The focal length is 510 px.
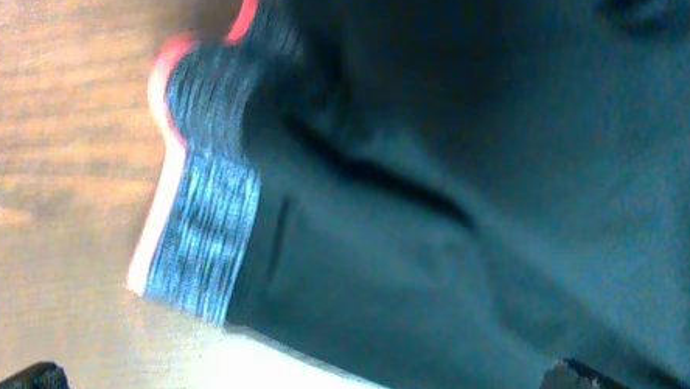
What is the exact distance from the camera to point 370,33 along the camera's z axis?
8.37 inches

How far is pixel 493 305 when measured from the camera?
0.22 meters

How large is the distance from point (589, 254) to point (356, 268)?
0.10 meters

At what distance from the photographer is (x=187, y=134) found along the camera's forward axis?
0.673ft

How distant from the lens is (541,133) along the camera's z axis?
213mm

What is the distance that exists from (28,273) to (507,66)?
23.0 centimetres

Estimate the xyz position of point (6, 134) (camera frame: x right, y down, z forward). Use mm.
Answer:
(-152, -27, 216)

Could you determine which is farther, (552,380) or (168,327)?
(168,327)

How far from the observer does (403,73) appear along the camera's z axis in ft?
0.69

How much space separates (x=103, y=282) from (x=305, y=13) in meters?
0.15

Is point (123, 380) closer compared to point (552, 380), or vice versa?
point (552, 380)

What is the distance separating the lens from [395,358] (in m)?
0.22

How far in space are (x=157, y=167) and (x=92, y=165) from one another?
30 mm

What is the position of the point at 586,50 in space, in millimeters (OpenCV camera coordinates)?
(97, -58, 212)

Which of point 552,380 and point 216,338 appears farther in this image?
point 216,338

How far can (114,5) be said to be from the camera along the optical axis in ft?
0.70

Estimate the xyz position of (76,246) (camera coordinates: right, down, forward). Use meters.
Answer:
(-0.122, 0.024, 0.220)

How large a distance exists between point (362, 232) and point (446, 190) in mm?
39

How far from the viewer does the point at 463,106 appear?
212mm

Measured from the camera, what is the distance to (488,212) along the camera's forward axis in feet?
0.69

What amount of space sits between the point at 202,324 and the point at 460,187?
128mm
